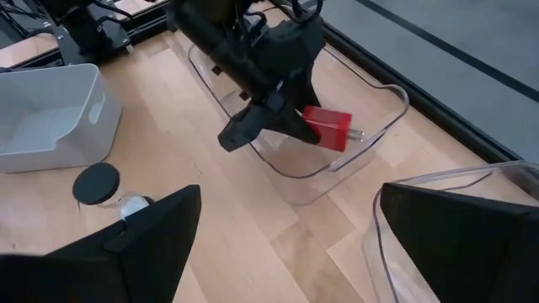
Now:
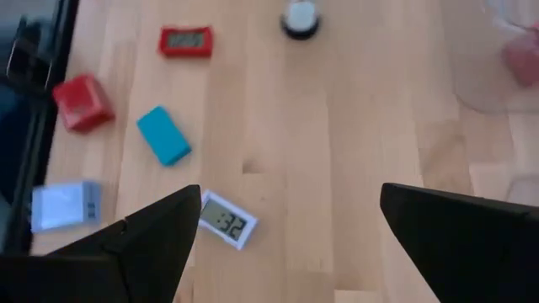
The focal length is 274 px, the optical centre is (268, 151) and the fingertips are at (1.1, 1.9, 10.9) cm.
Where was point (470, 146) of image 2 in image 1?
[318, 236]
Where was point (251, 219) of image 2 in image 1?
out of view
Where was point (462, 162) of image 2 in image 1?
[321, 250]
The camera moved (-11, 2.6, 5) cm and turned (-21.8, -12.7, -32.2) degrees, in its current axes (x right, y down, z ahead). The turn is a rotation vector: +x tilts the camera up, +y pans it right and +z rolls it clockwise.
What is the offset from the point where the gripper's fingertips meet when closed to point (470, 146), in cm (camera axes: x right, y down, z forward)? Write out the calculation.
Same point in image 1: (318, 236)
Lens distortion: small
Without the rotation = (318, 236) rotated by (21.8, 12.7, 32.2) degrees = (351, 166)
Disparity in x = 351 − 470 = -119 px
Pixels from centre = 351 − 268 = 83 px
Depth = (focal length × move right − pixels from centre × move ahead) ÷ disparity = (274 × (-11) − 83 × 5) ÷ (-119) = (-3014 − 415) ÷ (-119) = -3429 ÷ (-119) = 28.8 cm
Right of the camera ≈ 21.5 cm
Down from the camera ≈ -0.4 cm
From the fingertips = (right, down, depth) − fingertips = (21.5, -0.4, 28.8) − (1.1, 1.9, 10.9) = (20.4, -2.3, 17.9) cm
Would the fingertips close on that exact spot? no
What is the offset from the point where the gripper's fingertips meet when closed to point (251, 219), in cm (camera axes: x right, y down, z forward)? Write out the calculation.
Same point in image 1: out of view, so can't triangulate
Depth ≈ 27.5 cm
Right of the camera = (x − centre x) × depth ÷ focal length = (251 − 268) × 27.5 ÷ 274 = -1.7 cm
Down from the camera = (y − centre y) × depth ÷ focal length = (219 − 151) × 27.5 ÷ 274 = 6.8 cm
From the fingertips = (right, down, depth) − fingertips = (-1.7, 6.8, 27.5) − (1.1, 1.9, 10.9) = (-2.8, 4.9, 16.6) cm
Would the fingertips close on that exact spot? no
